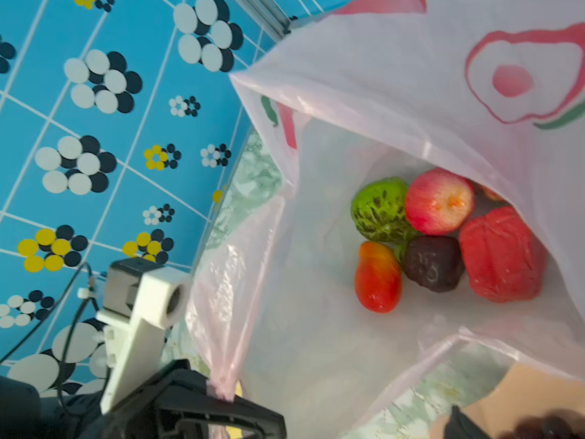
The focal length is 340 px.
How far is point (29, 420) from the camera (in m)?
0.222
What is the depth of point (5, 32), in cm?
49.2
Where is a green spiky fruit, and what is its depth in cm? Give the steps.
Location: (381, 222)
Endpoints: (377, 181), (384, 242)
Size in pixels = sqrt((384 - 377)^2 + (242 - 181)^2) = 61 px
Real size ≈ 6.4 cm
Depth = focal length * real size / size in pixels = 340 * 6.4 / 61 = 35.7 cm
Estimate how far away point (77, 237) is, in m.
0.616
